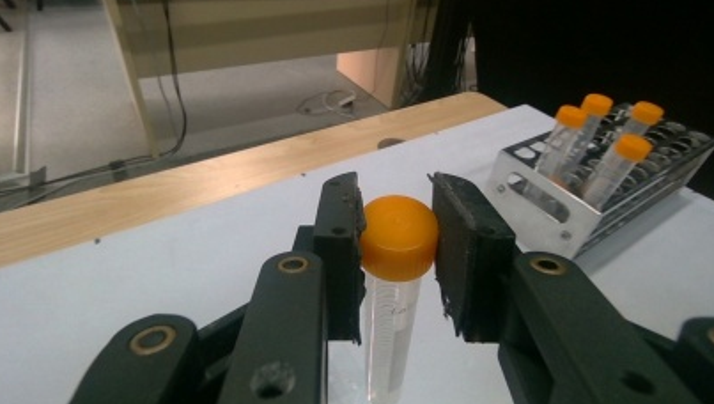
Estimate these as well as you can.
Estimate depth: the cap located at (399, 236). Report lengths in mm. 97 millimeters
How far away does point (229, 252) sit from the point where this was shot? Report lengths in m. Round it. 0.33 meters
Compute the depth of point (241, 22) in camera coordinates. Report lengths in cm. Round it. 137 centimeters
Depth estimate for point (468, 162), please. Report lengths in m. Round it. 0.47 meters
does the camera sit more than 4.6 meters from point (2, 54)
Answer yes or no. no
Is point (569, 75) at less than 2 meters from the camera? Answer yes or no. yes
